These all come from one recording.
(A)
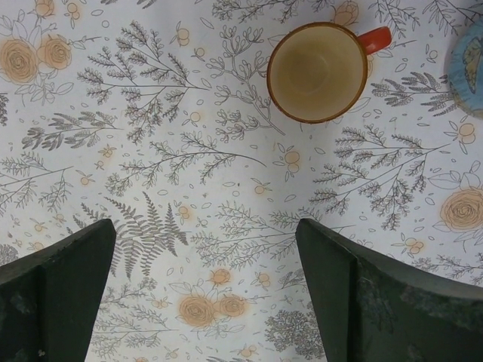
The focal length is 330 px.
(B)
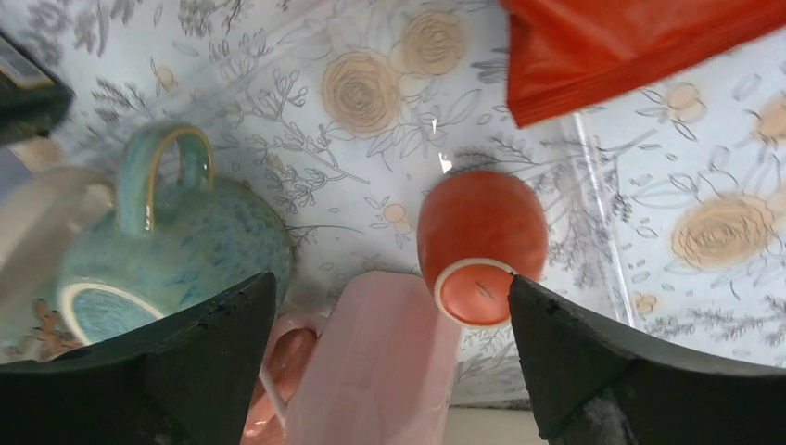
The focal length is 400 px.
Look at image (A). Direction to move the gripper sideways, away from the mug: left.
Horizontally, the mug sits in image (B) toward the left.
